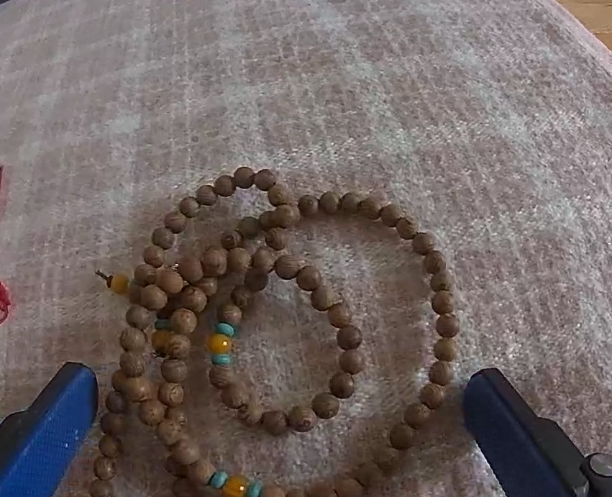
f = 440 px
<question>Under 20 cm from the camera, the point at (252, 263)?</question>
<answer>yep</answer>
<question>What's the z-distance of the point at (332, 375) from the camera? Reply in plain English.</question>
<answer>The distance from the camera to the point at (332, 375) is 11.7 cm.</answer>
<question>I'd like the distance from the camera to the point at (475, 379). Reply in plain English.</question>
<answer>The depth at the point at (475, 379) is 10.3 cm.</answer>
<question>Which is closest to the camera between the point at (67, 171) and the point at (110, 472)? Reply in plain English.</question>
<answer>Measured from the camera, the closer of the point at (67, 171) and the point at (110, 472) is the point at (110, 472).</answer>
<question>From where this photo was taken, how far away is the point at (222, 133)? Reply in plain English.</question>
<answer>The distance from the camera to the point at (222, 133) comes out to 16.3 cm.</answer>
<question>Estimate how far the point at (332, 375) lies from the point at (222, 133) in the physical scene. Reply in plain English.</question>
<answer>The point at (222, 133) and the point at (332, 375) sit about 9.8 cm from each other.</answer>
